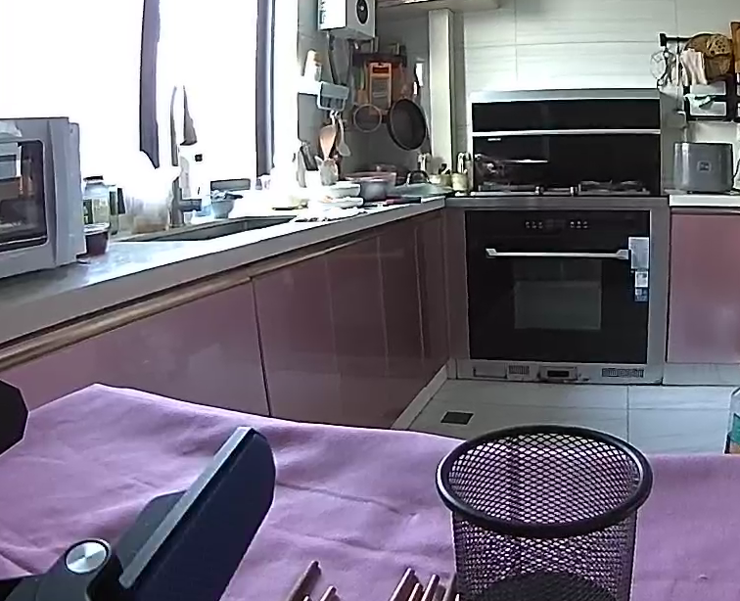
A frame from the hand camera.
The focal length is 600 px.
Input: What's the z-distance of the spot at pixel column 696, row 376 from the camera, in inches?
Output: The depth is 84.9 in.
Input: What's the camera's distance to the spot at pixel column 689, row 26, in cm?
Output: Approximately 229.8 cm.
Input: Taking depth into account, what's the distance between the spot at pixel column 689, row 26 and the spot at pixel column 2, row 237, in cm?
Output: It comes to 278.4 cm.
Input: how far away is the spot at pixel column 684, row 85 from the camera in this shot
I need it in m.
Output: It's about 2.339 m away.
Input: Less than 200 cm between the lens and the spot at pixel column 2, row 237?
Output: Yes
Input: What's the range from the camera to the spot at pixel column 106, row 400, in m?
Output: Maybe 0.555 m.
